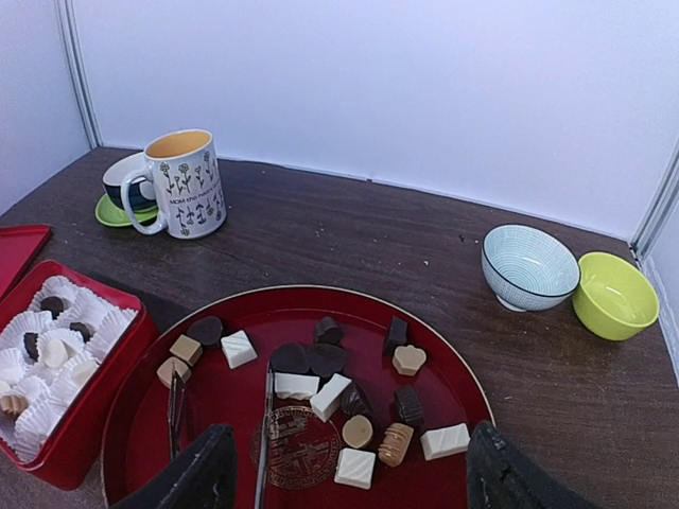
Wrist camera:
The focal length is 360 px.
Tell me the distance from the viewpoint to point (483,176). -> ~52.8 cm
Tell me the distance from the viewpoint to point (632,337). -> ~31.9 cm
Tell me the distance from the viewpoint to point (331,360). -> ~28.7 cm
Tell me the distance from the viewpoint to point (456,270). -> ~40.4 cm
